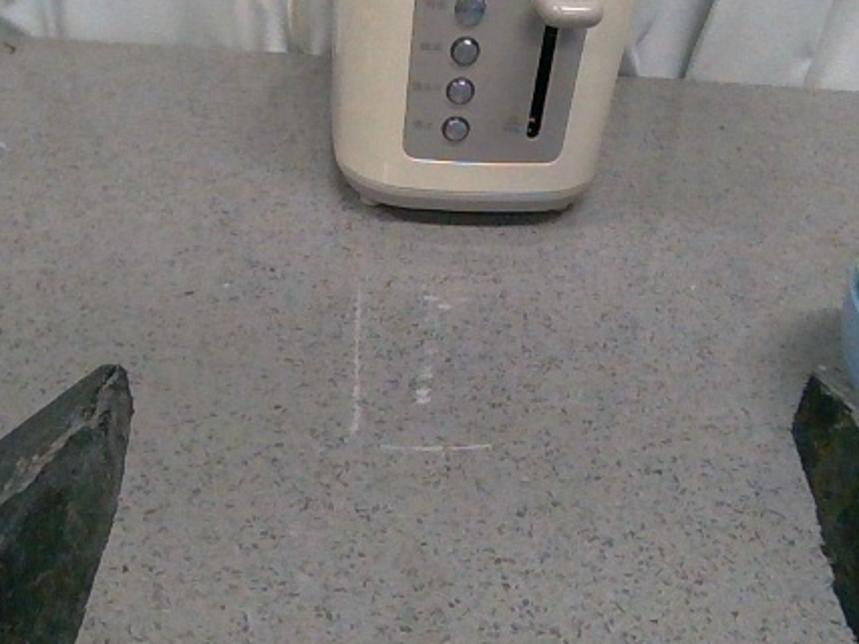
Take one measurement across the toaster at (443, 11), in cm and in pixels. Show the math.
Real span ≈ 15.0 cm
Edge pixels: (338, 7), (629, 19)
Span in the image = √((629 - 338)² + (19 - 7)²) = 291 px
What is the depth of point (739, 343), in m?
0.394
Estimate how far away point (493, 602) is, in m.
0.269
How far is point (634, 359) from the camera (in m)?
0.380
